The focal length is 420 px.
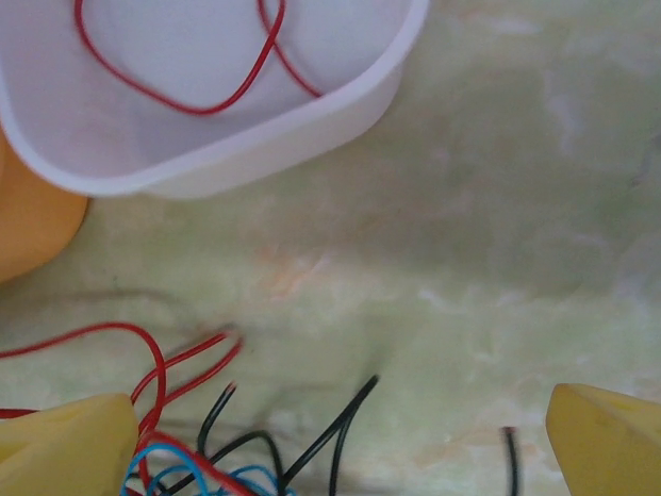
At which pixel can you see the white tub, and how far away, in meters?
[287,151], 0.160 meters

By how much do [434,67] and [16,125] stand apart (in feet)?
0.57

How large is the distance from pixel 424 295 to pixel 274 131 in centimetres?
9.7

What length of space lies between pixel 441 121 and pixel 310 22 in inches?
3.17

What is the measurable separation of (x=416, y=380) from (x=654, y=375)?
0.309 ft

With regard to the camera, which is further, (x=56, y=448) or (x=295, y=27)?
(x=295, y=27)

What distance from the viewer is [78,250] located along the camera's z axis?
214mm

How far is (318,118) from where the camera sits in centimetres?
13.2

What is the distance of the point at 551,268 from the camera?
0.574ft

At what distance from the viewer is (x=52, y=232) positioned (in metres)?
0.19

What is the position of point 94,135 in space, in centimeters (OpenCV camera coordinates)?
(-10.5, -5.0, 18.3)

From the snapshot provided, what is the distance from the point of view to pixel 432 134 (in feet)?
0.62

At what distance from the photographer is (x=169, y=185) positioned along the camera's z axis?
0.15 metres

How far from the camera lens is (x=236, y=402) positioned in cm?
19.2

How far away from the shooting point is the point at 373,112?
16.6cm

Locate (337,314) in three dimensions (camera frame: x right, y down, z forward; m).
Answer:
(0.003, 0.030, 0.188)

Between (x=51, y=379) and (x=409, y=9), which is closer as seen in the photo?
(x=409, y=9)

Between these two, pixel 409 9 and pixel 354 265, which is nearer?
pixel 409 9
